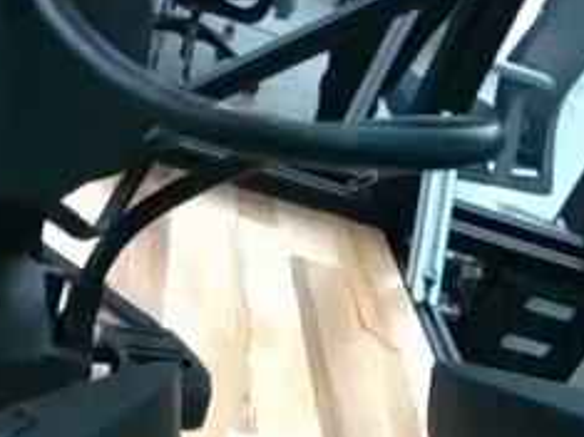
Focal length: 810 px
From where the camera sits, does the surface at (115, 232) lie nearer than the surface at (222, 73)?
Yes.
From where the camera sits, does the surface at (460, 80) lie nearer than the surface at (175, 247)?
No.
From where the camera sits, does the surface at (523, 132) lie nearer than the surface at (21, 80)?
No.
